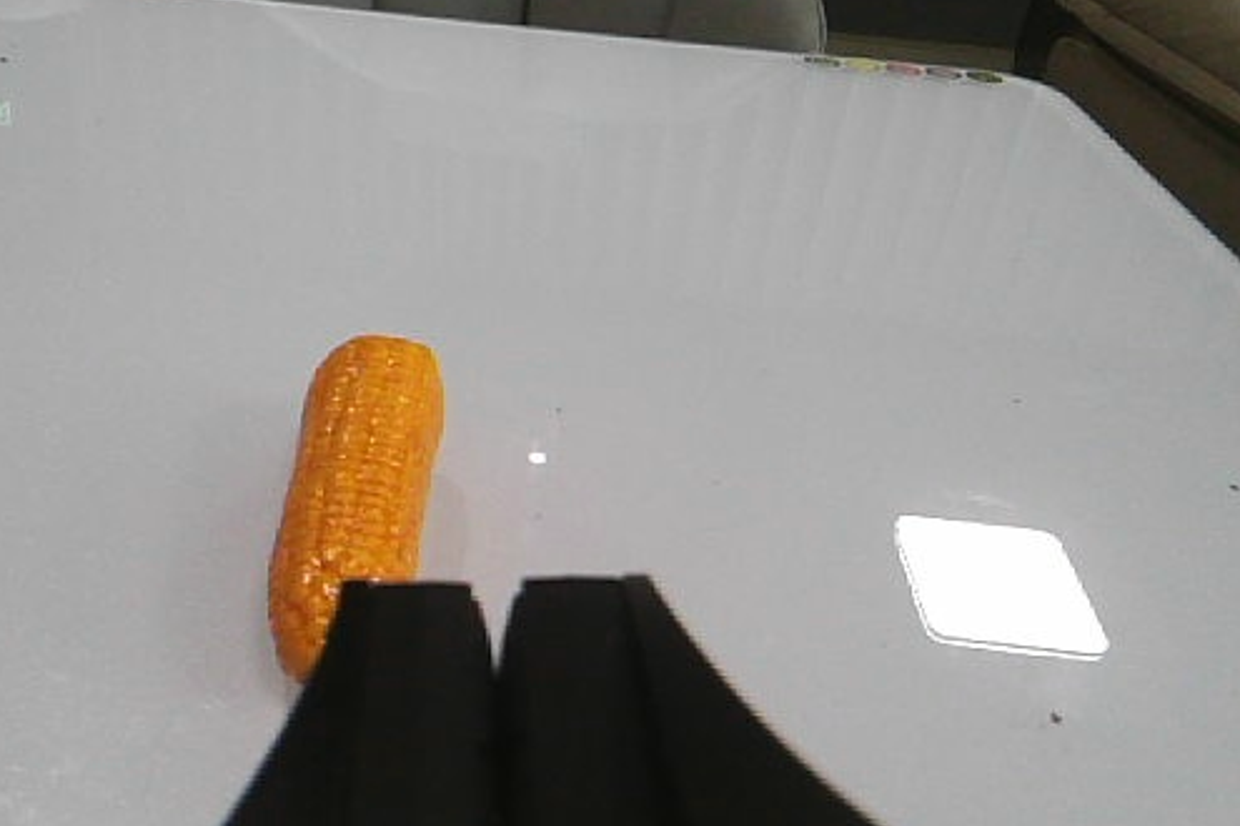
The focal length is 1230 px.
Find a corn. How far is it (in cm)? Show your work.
Pixel: (372, 411)
Edges: (287, 496), (422, 524)
Size in the image = √((422 − 287)² + (524 − 496)²) = 138 px
Real size ≈ 3.8 cm
Distance = focal length × real size / size in the image = 1230 × 3.8 / 138 = 33.9 cm
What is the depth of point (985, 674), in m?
0.354
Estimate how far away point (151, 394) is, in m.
0.438
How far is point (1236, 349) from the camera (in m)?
0.543
